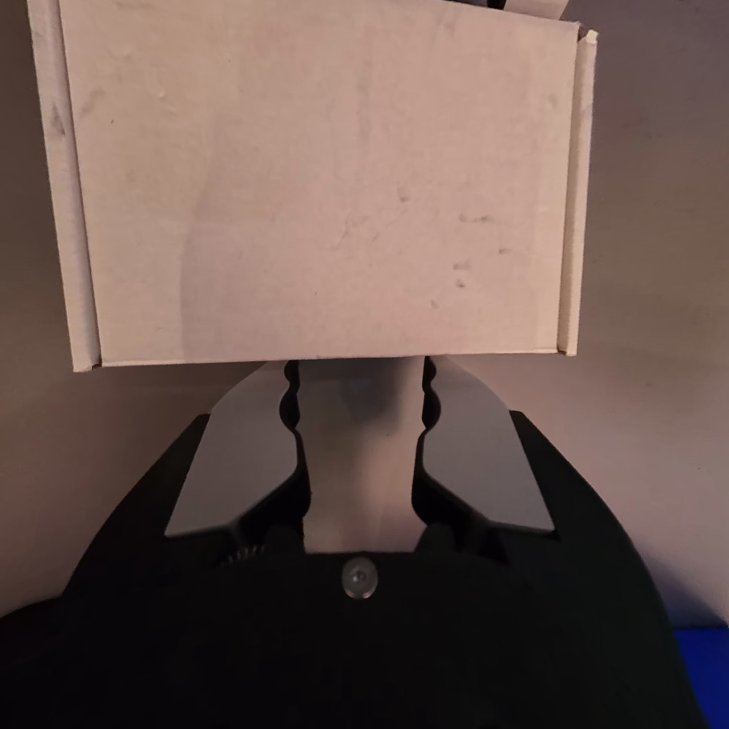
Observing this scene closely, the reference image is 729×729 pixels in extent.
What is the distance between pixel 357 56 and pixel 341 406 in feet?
0.423

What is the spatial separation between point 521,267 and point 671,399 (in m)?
0.171

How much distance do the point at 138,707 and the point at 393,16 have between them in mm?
152

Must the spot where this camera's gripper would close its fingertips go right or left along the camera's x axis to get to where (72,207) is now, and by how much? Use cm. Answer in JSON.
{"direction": "left", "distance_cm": 7.4}

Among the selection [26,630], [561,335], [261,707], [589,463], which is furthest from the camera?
[589,463]

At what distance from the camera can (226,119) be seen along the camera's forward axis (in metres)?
0.082

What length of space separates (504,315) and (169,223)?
104 millimetres

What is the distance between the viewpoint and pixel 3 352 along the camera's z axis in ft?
0.419

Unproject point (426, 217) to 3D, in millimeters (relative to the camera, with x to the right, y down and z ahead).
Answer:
(19, -45, 94)

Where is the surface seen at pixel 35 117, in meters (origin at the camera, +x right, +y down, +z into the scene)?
(-0.127, -0.096, 0.118)

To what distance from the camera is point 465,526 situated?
0.065 meters

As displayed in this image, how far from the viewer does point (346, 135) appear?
0.287ft

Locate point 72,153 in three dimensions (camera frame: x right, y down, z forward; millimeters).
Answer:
(-74, -53, 78)

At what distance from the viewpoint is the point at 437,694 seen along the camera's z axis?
39 mm

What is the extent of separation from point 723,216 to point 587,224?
0.088 meters

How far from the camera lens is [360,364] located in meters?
0.154

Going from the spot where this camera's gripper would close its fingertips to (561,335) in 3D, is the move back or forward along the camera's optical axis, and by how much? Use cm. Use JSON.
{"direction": "back", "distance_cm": 3.8}

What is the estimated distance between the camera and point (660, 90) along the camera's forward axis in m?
0.159

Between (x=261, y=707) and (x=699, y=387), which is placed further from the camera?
(x=699, y=387)

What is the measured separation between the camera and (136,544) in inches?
2.30

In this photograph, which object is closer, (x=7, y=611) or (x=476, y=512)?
(x=476, y=512)

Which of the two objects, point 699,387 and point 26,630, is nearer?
point 26,630

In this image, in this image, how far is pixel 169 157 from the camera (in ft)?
0.266

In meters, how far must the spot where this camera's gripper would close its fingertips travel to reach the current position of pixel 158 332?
0.082

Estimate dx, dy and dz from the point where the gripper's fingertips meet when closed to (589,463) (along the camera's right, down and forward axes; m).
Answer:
(0.138, 0.067, 0.041)

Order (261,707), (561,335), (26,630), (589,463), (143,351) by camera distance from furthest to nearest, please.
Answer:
(589,463)
(26,630)
(561,335)
(143,351)
(261,707)

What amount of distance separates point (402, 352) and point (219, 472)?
6.1 centimetres
